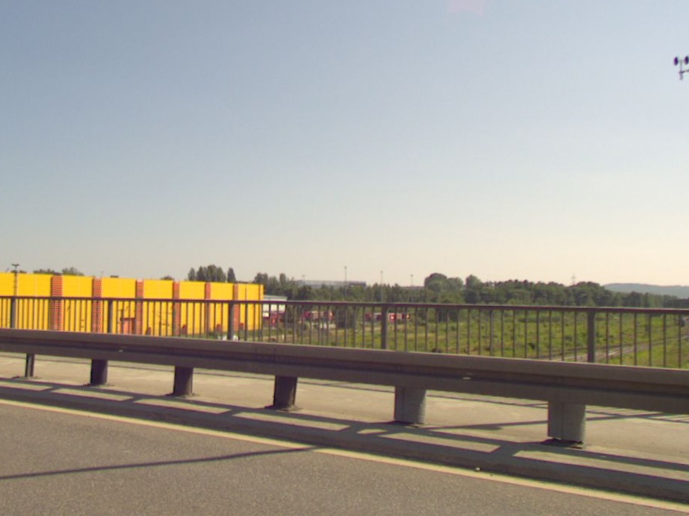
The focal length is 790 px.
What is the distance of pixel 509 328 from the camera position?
31.9ft

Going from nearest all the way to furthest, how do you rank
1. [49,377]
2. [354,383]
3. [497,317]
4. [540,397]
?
[540,397] → [354,383] → [497,317] → [49,377]

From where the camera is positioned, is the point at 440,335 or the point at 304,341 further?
the point at 304,341

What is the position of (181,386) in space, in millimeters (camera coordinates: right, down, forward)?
(-2114, 1621, 9959)

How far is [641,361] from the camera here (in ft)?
29.4

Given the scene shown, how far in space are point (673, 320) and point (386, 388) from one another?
3517 mm

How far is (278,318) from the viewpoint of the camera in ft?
36.5

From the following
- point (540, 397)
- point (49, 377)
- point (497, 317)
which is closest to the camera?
point (540, 397)

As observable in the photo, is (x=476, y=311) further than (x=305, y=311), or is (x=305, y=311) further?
(x=305, y=311)

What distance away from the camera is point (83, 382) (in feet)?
33.7

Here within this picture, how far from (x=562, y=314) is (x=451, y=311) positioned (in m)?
1.27

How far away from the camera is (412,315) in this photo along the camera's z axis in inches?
400

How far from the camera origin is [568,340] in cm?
932

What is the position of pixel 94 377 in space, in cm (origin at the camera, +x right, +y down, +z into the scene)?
(-359, 168, 1085)

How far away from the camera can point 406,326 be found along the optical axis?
33.2ft

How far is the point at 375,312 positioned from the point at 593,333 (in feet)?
8.43

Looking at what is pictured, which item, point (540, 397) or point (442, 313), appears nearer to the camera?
point (540, 397)

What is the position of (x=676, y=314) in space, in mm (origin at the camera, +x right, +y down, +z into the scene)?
(3273, 560, 8641)

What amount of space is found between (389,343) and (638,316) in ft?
9.58

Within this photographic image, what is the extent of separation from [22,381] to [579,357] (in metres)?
6.95

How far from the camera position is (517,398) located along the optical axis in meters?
6.44

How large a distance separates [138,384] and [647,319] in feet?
19.7

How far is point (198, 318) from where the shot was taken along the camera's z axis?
38.4 ft
